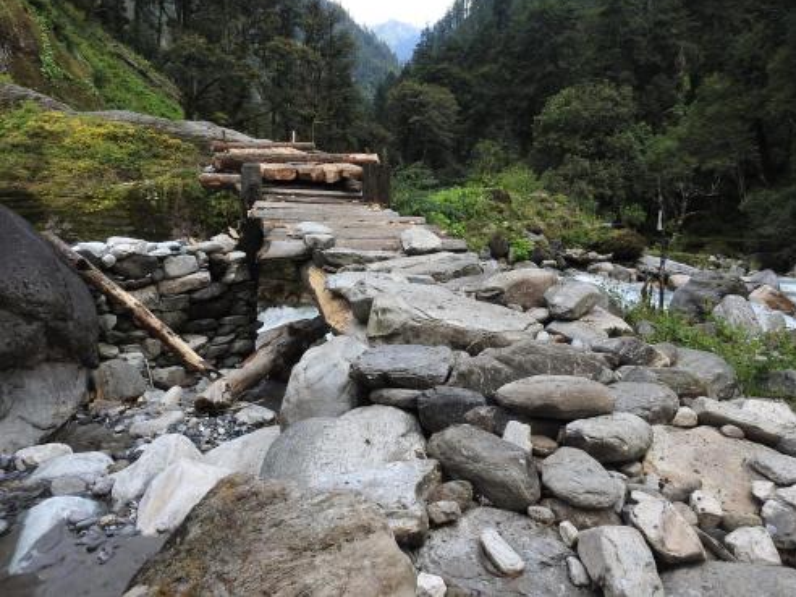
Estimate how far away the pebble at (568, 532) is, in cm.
208.8
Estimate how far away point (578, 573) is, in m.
1.941
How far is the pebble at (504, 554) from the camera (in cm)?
197.2
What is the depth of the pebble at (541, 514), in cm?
216.2
